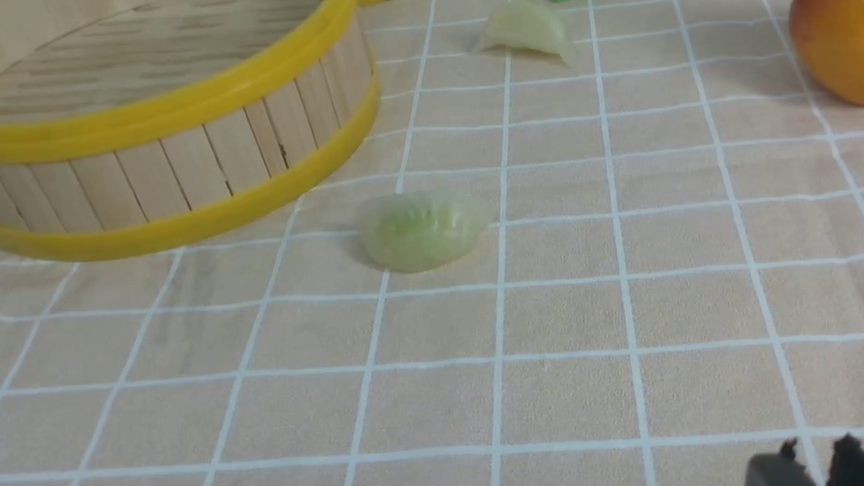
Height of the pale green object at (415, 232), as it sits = 2 centimeters
